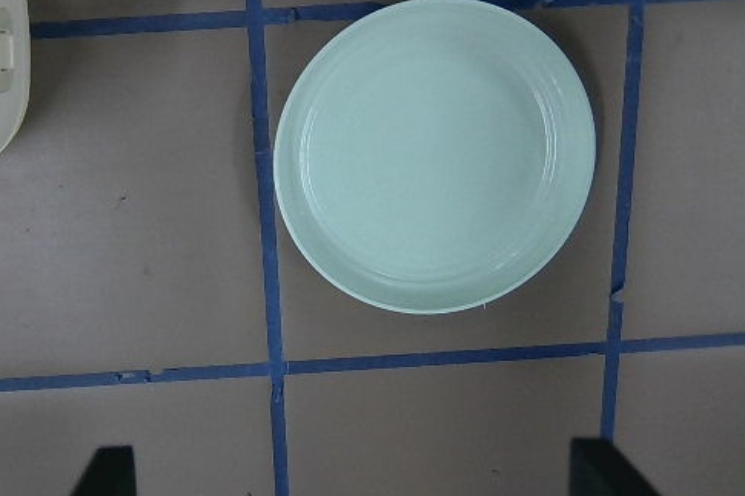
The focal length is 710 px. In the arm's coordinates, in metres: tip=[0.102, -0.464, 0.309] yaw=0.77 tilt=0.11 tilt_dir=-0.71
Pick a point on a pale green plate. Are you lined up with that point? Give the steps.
Pale green plate: pixel (437, 138)
Where the gripper would land: (310, 196)
Offset right in the picture ≈ 0.082 m
Offset up in the picture ≈ 0.036 m
Picture right, in the arm's axes = (cos(yaw), sin(yaw)) = (cos(0.77), sin(0.77)) = (0.718, 0.696)
Picture up, in the arm's axes = (-sin(yaw), cos(yaw)) = (-0.696, 0.718)
Move = offset right · picture right + offset up · picture up = 0.082 · (0.718, 0.696) + 0.036 · (-0.696, 0.718) = (0.034, 0.083) m
Goal = tip + move = (0.102, -0.464) + (0.034, 0.083) = (0.136, -0.381) m
Distance to move = √(0.034² + 0.083²) = 0.090 m
Lined up (within 0.02 m)? 0.090 ≥ 0.02, so no
